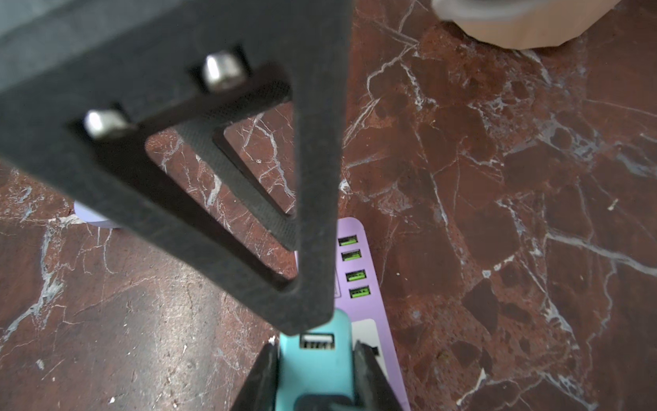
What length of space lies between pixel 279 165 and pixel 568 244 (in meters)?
0.23

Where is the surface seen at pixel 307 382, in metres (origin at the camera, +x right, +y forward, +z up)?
(-0.007, 0.082, -0.051)

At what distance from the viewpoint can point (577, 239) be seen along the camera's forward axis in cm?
20.6

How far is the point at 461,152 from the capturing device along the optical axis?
0.765 feet

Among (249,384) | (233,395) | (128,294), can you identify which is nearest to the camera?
(249,384)

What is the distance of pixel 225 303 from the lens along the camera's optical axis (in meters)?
0.19

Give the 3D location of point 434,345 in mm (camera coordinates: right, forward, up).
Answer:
(70, 183, -87)

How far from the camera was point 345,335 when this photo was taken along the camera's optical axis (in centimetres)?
9.5

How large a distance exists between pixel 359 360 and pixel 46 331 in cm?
25.0

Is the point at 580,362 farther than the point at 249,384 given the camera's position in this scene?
Yes

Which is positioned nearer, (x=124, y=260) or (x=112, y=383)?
(x=112, y=383)

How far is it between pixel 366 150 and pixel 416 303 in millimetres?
122

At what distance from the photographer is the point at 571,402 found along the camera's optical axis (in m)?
0.17

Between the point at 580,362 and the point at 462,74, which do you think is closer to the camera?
the point at 580,362

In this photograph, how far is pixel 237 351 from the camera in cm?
18.3

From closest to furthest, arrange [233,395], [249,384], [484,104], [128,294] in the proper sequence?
[249,384] < [233,395] < [128,294] < [484,104]

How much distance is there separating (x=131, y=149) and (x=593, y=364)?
26.4 centimetres

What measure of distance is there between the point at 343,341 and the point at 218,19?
9.2 cm

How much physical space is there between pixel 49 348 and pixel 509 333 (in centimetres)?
32.7

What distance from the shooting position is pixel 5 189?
23.2 cm

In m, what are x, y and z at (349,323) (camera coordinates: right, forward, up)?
(0.007, 0.099, -0.040)

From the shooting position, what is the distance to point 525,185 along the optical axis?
8.72 inches

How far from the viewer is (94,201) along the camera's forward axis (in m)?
0.05
